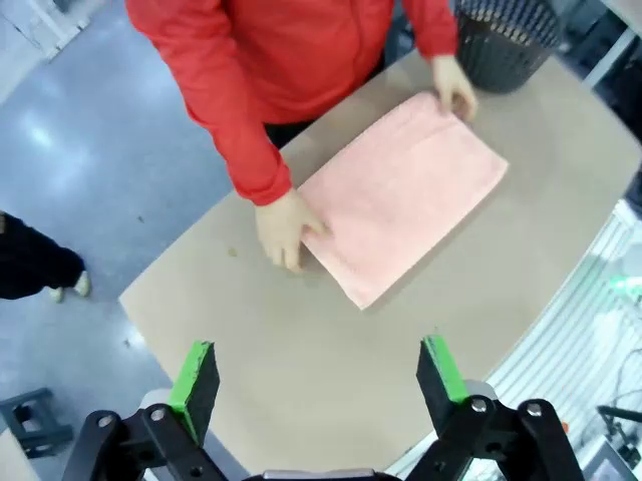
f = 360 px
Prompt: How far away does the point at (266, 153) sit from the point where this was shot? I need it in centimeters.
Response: About 53.3 cm.

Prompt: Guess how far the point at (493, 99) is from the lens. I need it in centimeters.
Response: About 72.2 cm.

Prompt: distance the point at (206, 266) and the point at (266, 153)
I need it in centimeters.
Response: About 27.5 cm.

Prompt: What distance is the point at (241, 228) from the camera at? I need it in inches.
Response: About 27.5 in.

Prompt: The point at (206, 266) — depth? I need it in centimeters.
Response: About 68.8 cm.

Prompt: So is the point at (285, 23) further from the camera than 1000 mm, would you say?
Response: No.

